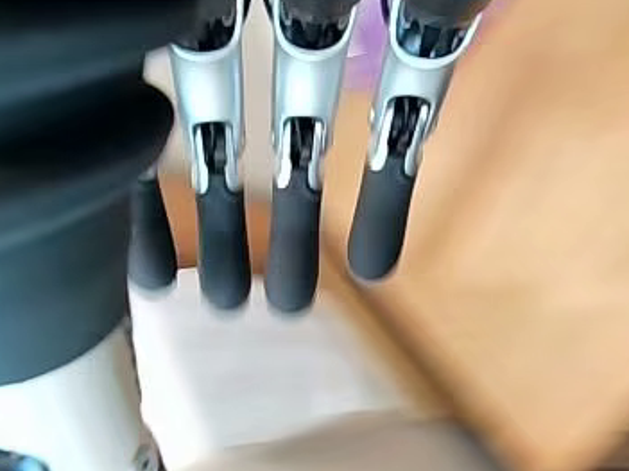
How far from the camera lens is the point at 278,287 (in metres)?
0.154

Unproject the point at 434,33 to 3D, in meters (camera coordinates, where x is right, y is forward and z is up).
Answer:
(0.022, 0.111, 0.037)

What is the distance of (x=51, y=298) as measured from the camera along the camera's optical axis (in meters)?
0.059

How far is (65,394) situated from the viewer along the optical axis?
0.066 meters

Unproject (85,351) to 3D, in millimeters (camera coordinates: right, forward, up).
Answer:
(-28, 65, -14)

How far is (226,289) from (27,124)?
0.105 m

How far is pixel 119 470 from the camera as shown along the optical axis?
0.076 m

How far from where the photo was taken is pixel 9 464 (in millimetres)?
67

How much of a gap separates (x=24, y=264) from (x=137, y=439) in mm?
35

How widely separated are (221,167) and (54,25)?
3.41 inches

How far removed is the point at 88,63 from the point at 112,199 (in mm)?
14

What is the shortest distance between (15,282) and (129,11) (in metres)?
0.029

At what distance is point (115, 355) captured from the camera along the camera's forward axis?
70 mm

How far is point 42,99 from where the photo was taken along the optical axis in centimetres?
5.0

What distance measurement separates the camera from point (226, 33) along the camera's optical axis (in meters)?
0.132

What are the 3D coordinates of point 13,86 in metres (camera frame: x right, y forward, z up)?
(-0.025, 0.046, 0.012)

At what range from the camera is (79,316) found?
0.206 feet
